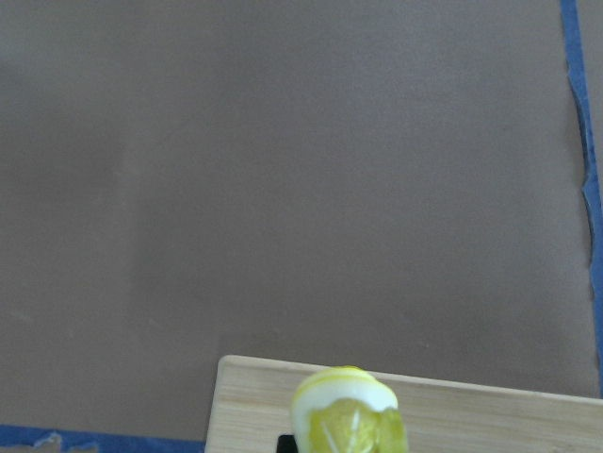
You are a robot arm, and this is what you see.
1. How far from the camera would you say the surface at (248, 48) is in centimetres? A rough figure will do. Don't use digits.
twenty-seven centimetres
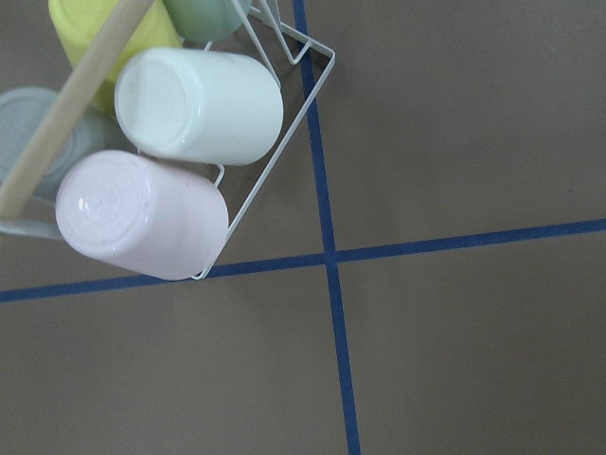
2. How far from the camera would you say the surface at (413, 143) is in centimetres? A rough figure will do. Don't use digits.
thirty-eight centimetres
